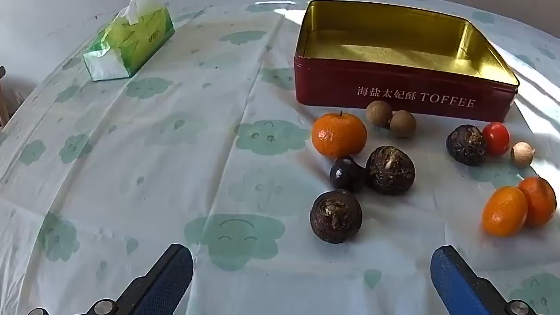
Which is further off, the tomato or the green tissue pack? Answer: green tissue pack
How wide does the hand have to open to take the tangerine located at (x=338, y=136) in meters? A rough figure will do. Just the number. Answer: 0.04
How far is the tangerine located at (x=338, y=136) from me, looking through this camera in meters? A rough figure will do. Just the number. Answer: 0.20
